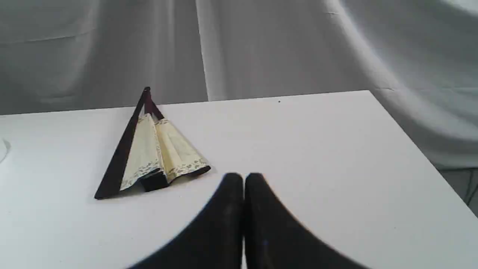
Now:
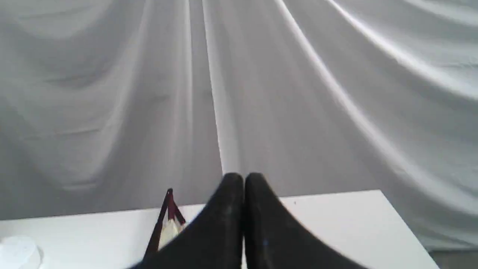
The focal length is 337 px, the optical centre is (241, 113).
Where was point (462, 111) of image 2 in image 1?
[459, 28]
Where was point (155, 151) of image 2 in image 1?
[136, 63]
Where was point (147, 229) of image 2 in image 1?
[121, 123]
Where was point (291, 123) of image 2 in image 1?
[281, 35]
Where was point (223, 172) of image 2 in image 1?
[208, 86]
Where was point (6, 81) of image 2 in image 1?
out of view
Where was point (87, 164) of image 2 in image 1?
[65, 75]
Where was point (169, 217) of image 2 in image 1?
[146, 112]
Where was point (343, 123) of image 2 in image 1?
[334, 37]
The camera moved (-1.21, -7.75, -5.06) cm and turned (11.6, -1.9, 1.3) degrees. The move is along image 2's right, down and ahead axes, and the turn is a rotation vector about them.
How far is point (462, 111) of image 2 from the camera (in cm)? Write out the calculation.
Same point in image 1: (459, 28)
Lens distortion: small
Without the rotation = (459, 28) rotated by (-11.6, 1.9, -1.3) degrees = (467, 92)
Shift in y = 92 - 111 = -19 px
Pixels from centre = 92 - 113 = -21 px
Depth = (focal length × move down - pixels from centre × move ahead) / shift = (337 × (-7.75) - (-21) × (-5.06)) / (-19) = (-2611.75 - 106.26) / (-19) = -2718.01 / (-19) = 143.1 cm
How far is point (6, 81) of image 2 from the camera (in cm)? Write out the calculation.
Same point in image 1: out of view, so can't triangulate
Depth ≈ 143.1 cm
